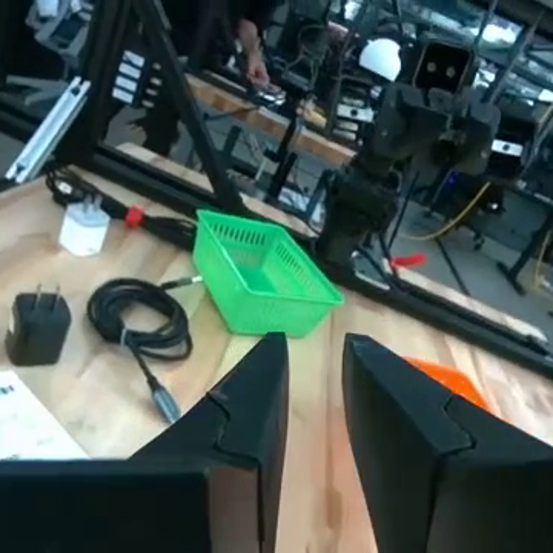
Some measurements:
Prompt: Side offset from my fingertips to the tiny black cube at column 39, row 314? Give it in centimeters. Return JSON. Count left as positive.
Response: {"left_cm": 16.4}

